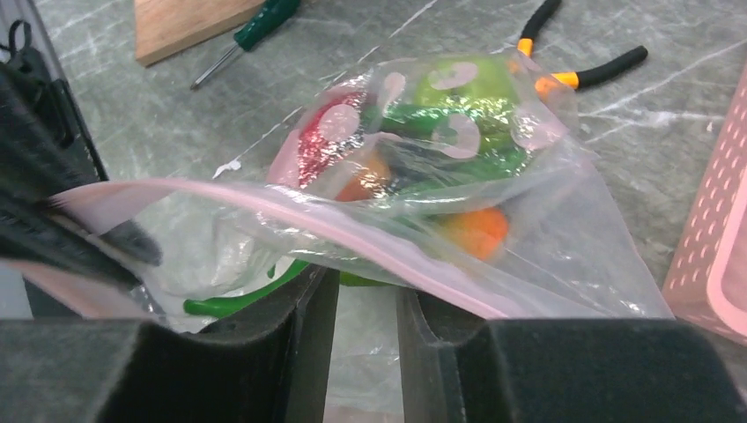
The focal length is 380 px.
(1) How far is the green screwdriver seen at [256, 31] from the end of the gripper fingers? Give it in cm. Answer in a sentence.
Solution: The fingertips are 36.5 cm from the green screwdriver seen at [256, 31].
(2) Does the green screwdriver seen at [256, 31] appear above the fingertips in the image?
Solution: Yes.
